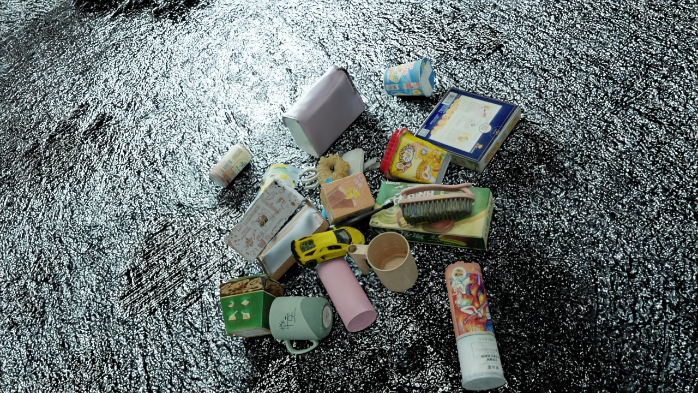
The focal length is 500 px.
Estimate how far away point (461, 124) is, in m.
1.136
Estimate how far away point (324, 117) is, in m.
1.221
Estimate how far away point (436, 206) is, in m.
0.950
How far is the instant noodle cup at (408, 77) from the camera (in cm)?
128.2
